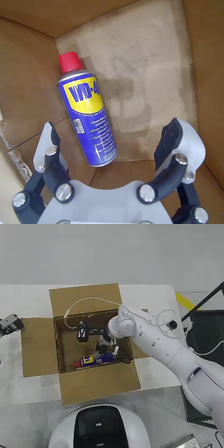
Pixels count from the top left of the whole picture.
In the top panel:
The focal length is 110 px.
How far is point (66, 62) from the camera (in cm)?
16.9
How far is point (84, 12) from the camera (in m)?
0.147
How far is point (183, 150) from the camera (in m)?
0.074
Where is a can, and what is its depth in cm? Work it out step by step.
Pixel: (88, 110)
Endpoints: (65, 53), (108, 164)
Size in the image = sqrt((108 - 65)^2 + (164 - 53)^2) = 119 px
Physical size ≈ 19.8 cm
Depth = focal length * physical size / size in the image = 110 * 19.8 / 119 = 18.3 cm
